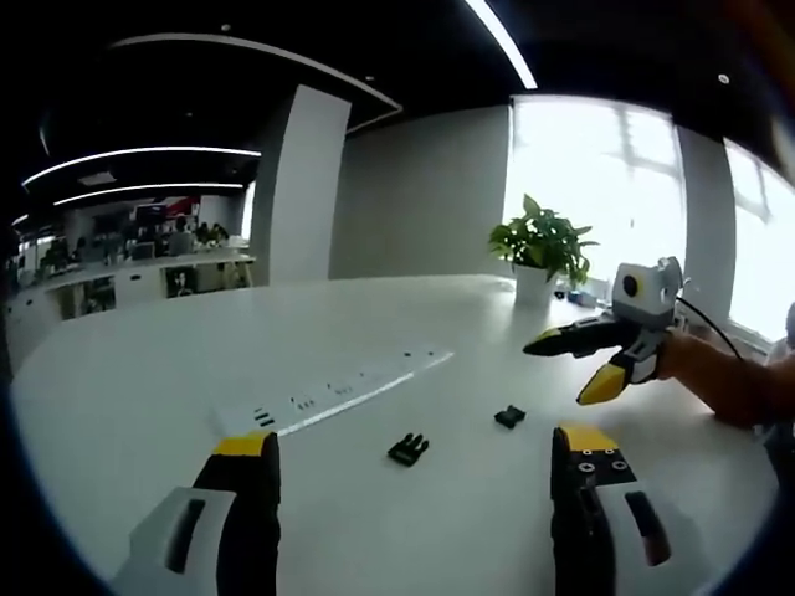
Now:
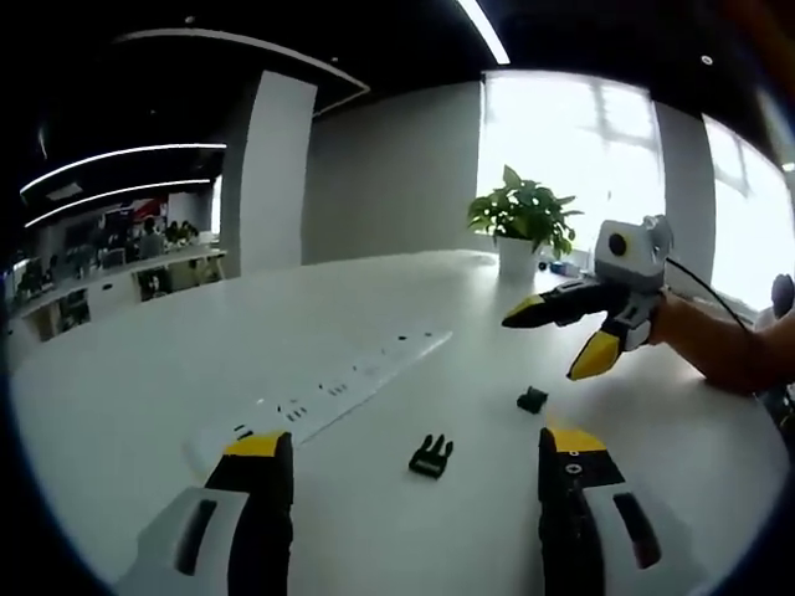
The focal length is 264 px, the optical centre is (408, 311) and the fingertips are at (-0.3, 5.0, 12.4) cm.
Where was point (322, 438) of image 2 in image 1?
[316, 429]
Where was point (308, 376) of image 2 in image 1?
[317, 377]
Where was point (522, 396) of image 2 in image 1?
[501, 412]
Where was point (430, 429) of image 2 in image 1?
[413, 429]
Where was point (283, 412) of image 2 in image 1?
[295, 402]
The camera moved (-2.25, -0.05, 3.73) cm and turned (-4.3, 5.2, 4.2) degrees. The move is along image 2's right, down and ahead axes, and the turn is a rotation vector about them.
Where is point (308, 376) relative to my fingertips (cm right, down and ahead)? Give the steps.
Match in image 1: (317, 377)
Lens distortion: too large to triangulate
Depth ≈ 21.9 cm
Right of the camera ≈ -8.9 cm
Down from the camera ≈ 5.8 cm
Offset = (right, down, depth) - fingertips = (-8.9, 5.8, 21.9) - (-0.3, 5.0, 12.4) = (-8.6, 0.8, 9.5) cm
Between the fingers? no
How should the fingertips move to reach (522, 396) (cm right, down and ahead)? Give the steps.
Match in image 1: (501, 412)
Lens distortion: small
Without the rotation = (501, 412) rotated by (4.3, -5.2, -4.2) degrees = (479, 382)
Disparity in x = 479 - 522 = -43 px
Pixels from centre = 479 - 408 = 71 px
Depth = (focal length · move right - pixels from centre · move ahead) / disparity = (264 · (-2.25) - 71 · 3.73) / (-43) = (-594 - 264.83) / (-43) = -858.83 / (-43) = 20.0 cm
Right of the camera ≈ 9.6 cm
Down from the camera ≈ 7.2 cm
Offset = (right, down, depth) - fingertips = (9.6, 7.2, 20.0) - (-0.3, 5.0, 12.4) = (9.9, 2.2, 7.6) cm
Between the fingers? no
